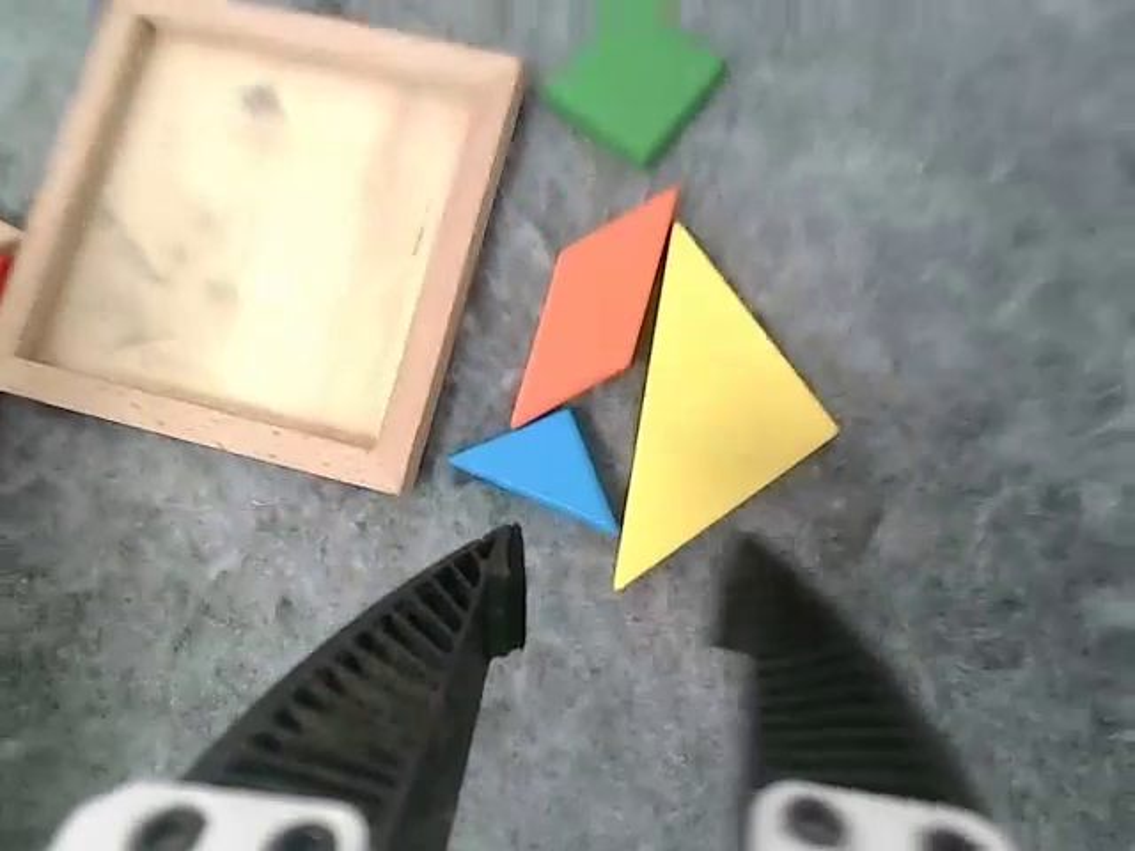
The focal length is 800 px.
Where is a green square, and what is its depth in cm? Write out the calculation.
Pixel: (634, 85)
Endpoints: (589, 45), (683, 123)
Size in the image = √((683 − 589)² + (123 − 45)²) = 122 px
Actual size ≈ 3.5 cm
Distance = focal length × actual size ÷ size in the image = 800 × 3.5 ÷ 122 = 23.0 cm
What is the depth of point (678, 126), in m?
0.218
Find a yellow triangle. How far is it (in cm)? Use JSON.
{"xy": [710, 392], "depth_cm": 20.8}
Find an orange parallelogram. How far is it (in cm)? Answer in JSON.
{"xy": [596, 305], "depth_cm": 21.3}
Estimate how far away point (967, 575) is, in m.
0.198
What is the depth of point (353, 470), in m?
0.208
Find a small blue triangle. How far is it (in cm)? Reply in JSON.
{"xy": [541, 465], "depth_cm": 20.4}
